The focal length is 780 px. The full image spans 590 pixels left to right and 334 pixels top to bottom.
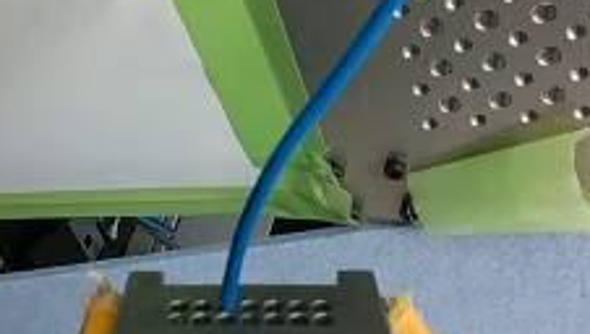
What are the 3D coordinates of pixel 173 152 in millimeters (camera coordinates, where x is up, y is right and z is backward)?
(8, -63, -408)

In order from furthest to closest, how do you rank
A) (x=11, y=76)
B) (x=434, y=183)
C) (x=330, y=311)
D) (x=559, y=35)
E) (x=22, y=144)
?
(x=22, y=144), (x=11, y=76), (x=434, y=183), (x=559, y=35), (x=330, y=311)

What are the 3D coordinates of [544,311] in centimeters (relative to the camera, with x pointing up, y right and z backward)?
(-7.8, 13.3, -42.9)

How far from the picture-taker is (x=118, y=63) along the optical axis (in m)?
0.37

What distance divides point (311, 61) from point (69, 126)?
0.15 meters

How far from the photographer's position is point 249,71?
35.0 centimetres

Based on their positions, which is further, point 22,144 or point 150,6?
point 22,144

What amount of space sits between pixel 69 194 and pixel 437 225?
0.22 m

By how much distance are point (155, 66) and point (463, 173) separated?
0.15 m

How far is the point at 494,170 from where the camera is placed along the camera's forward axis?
35.3 centimetres

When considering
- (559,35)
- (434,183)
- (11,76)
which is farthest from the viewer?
(11,76)

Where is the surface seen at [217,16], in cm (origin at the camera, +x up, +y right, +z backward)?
(6.2, -3.2, -33.1)

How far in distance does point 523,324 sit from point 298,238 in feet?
0.44

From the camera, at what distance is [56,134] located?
0.42 m

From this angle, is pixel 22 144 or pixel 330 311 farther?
pixel 22 144

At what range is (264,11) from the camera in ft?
1.06

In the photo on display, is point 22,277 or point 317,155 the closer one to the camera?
point 317,155

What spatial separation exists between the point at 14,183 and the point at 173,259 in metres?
0.12

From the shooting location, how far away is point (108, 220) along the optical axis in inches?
39.38

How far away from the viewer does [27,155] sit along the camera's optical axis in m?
0.45

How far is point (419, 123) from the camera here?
35.1cm

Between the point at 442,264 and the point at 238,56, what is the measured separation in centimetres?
15.9

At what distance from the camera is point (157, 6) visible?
33.4 cm
